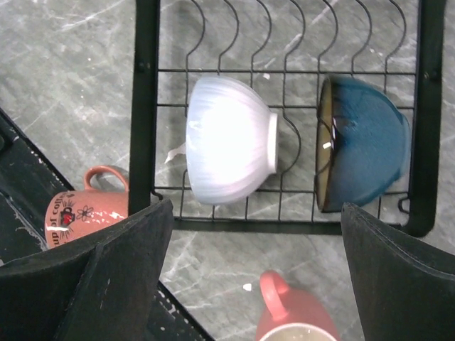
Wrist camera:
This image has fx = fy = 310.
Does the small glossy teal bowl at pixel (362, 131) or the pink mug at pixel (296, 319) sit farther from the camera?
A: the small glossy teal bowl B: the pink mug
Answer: B: the pink mug
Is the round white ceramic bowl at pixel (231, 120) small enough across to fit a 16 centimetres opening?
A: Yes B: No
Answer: A: Yes
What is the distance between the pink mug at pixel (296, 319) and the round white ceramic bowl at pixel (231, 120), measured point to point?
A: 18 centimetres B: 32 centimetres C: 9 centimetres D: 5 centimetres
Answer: A: 18 centimetres
